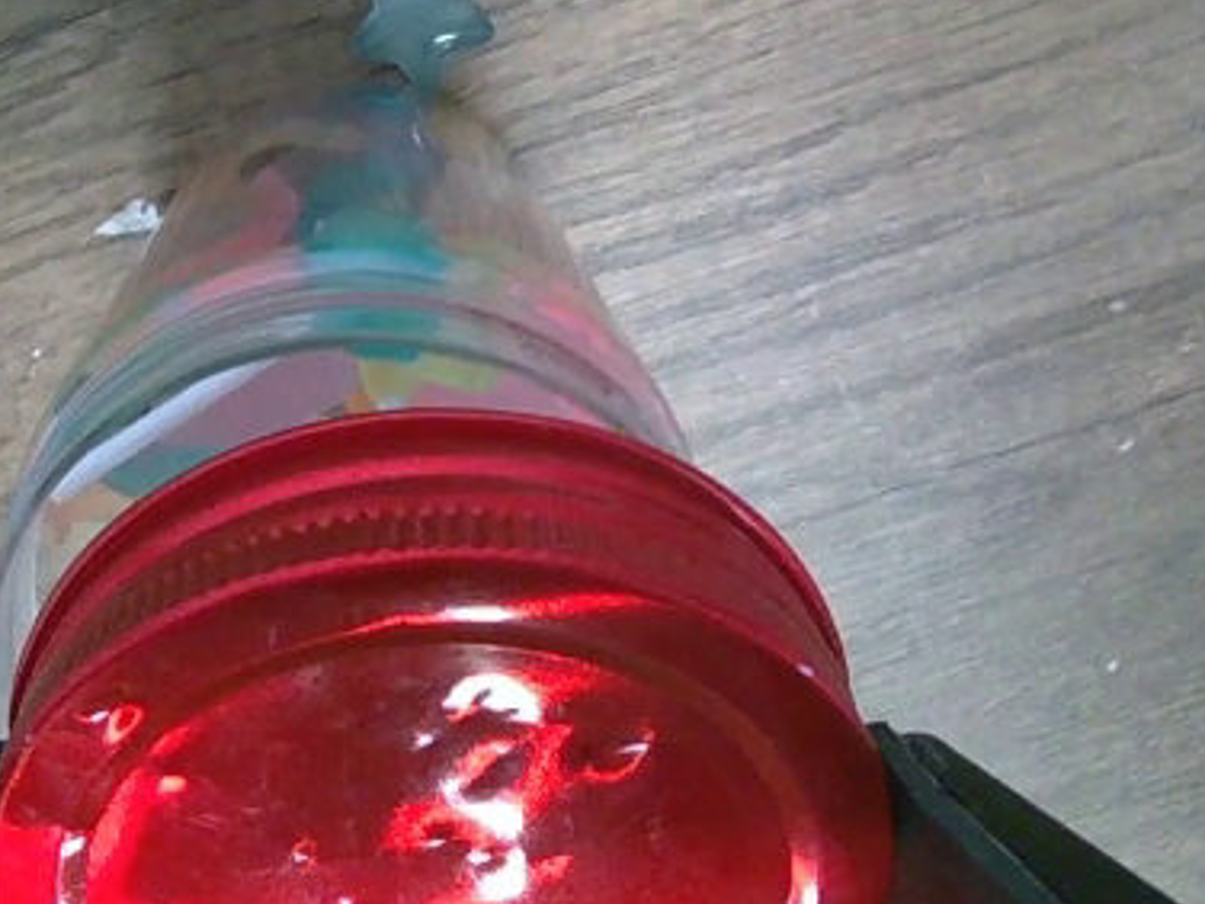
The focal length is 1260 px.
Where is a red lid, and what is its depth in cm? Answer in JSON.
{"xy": [443, 774], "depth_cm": 8.3}
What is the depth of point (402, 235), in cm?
12.7
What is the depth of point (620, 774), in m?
0.083
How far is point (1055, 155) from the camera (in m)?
0.212
